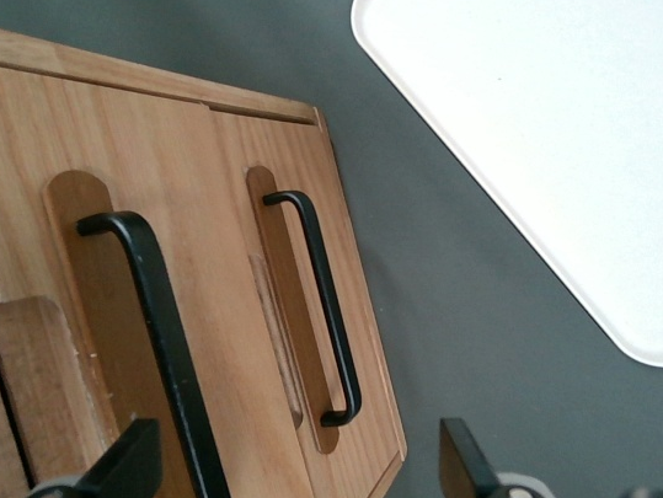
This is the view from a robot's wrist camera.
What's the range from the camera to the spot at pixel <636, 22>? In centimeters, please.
The depth is 33.0 cm.

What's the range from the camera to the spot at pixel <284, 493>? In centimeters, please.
The depth is 27.8 cm.

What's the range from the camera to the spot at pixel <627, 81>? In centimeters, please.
The depth is 33.6 cm.

